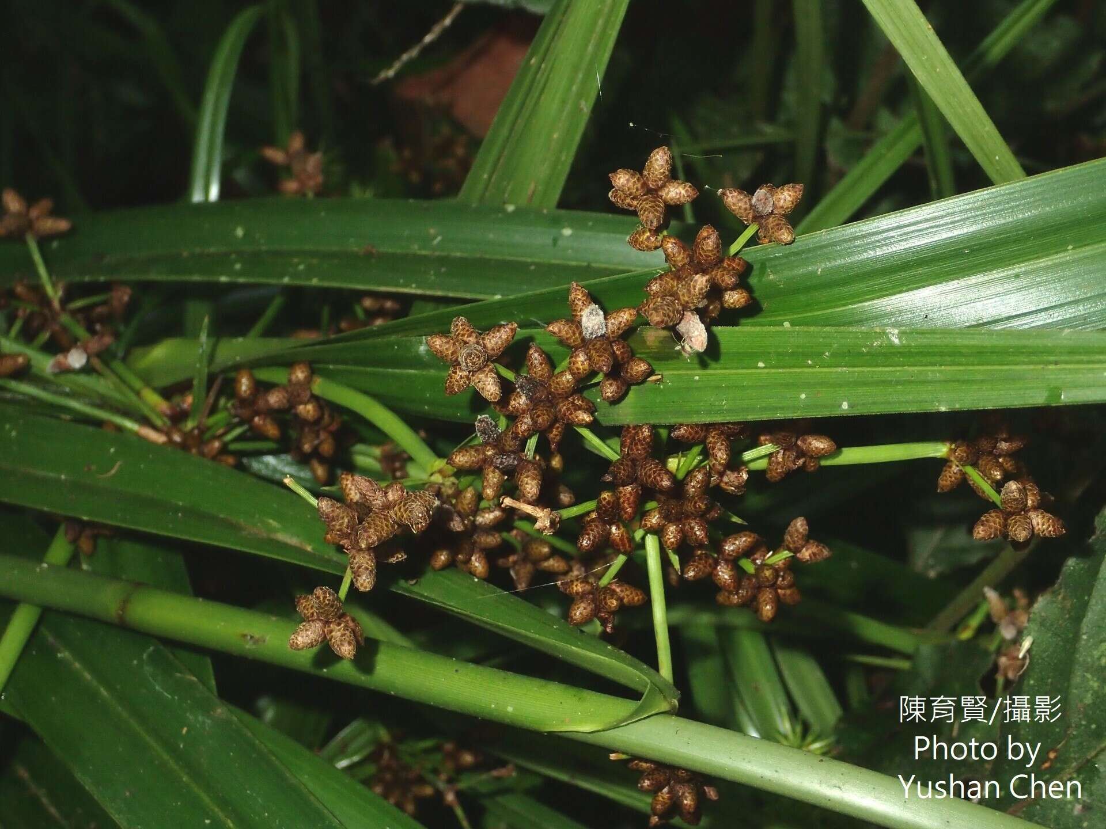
Q1. Quick one: depth of the green stem at column 875, row 455, in inches?
A1. Around 7.1 inches.

